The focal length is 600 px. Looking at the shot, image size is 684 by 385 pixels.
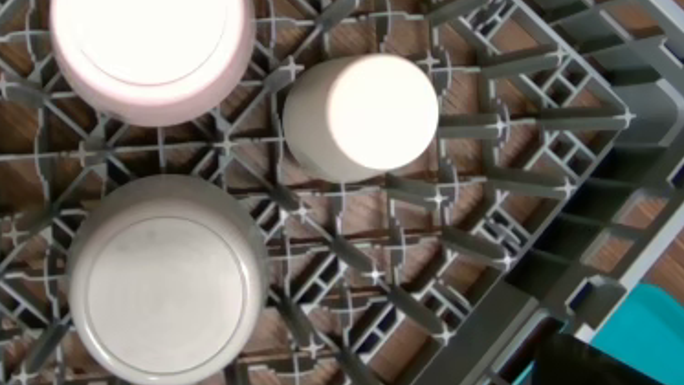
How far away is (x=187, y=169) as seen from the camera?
37.4 centimetres

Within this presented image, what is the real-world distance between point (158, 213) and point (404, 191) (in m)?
0.167

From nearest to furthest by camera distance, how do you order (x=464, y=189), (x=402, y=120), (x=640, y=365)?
1. (x=402, y=120)
2. (x=464, y=189)
3. (x=640, y=365)

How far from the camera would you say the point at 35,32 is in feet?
1.103

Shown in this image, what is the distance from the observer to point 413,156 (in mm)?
300

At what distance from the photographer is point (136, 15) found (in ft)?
0.921

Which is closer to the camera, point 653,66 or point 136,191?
point 136,191

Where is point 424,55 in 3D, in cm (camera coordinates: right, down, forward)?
(5.5, -9.3, 41.0)

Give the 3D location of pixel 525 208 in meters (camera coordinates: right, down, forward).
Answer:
(0.125, 0.010, 0.439)

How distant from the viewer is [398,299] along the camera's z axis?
40.6cm

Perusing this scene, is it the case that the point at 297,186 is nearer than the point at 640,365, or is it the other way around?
the point at 297,186

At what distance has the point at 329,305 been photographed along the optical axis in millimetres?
404

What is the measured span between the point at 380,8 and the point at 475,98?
9.2 cm

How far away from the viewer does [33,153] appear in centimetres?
34.7

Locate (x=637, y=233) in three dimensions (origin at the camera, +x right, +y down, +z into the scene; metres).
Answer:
(0.167, 0.023, 0.373)

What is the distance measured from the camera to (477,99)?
0.426 metres

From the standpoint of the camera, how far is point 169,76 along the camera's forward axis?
28.8 cm

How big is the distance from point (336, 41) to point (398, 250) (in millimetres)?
145

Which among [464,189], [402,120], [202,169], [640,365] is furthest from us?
[640,365]

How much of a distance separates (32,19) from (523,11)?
0.324 meters

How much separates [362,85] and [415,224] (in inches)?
6.10

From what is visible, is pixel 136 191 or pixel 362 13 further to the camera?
pixel 362 13

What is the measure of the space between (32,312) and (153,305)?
11.9cm
